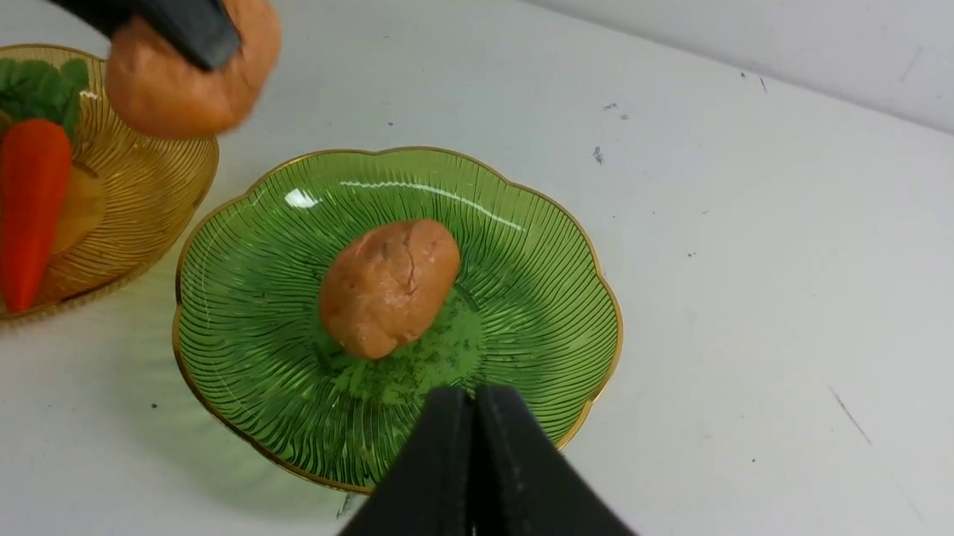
Question: If the potato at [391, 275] and the carrot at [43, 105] swapped places, on which side of the carrot would the potato then be in the image, right or left?
Answer: left

Question: Suppose an object were set at the exact midpoint of the potato and the carrot. Would it show up right of the potato in the image?
Answer: no

